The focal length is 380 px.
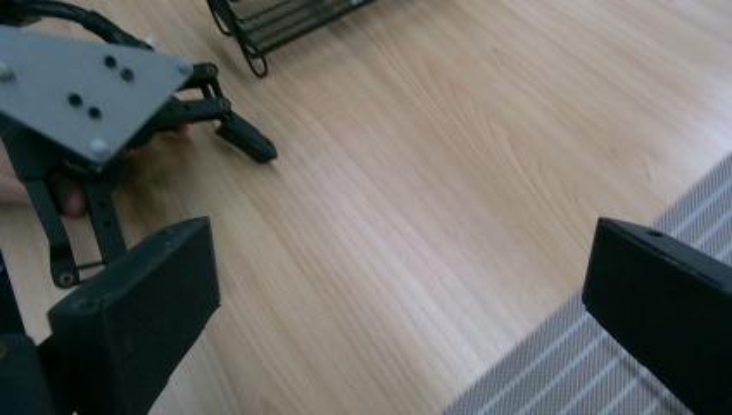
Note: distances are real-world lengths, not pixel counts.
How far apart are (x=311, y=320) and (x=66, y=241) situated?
134mm

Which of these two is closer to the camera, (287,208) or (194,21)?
(287,208)

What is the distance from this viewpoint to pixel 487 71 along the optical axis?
11.97 inches

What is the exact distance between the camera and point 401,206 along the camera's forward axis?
0.253 metres

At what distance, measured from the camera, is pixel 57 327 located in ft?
0.177

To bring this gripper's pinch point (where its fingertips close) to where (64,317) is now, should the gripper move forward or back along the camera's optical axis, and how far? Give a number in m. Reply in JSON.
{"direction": "back", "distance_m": 0.059}

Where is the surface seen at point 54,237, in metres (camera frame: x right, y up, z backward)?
(-0.156, -0.016, -0.187)

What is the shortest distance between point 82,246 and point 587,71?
396 mm

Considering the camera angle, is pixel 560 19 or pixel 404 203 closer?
pixel 404 203

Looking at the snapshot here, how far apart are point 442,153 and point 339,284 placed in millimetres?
119

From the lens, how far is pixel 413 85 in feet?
0.984

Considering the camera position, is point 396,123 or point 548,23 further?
point 548,23

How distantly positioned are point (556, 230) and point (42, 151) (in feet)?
0.958

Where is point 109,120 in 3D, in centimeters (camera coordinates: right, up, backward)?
(-12.1, 4.1, -17.6)

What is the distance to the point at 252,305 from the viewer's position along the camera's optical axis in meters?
0.228

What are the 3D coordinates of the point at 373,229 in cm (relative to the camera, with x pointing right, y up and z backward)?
(0.6, -1.5, -24.7)

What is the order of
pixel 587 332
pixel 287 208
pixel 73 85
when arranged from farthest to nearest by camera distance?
pixel 287 208
pixel 587 332
pixel 73 85

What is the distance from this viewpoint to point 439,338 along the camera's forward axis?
21.6 centimetres

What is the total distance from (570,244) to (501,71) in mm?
150

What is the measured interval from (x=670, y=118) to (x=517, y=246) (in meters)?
0.165

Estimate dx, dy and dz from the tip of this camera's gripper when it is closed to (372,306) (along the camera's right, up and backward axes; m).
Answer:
(-0.005, -0.053, -0.112)

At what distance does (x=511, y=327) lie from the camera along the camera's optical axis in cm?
21.7

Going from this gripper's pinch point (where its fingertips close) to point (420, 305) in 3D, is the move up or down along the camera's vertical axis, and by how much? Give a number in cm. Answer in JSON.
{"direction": "down", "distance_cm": 5.2}

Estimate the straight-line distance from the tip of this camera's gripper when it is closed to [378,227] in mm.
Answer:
135

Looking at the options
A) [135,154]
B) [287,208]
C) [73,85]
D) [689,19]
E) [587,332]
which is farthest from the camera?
[689,19]

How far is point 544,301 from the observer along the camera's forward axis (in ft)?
0.730

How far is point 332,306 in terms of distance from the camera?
0.226 meters
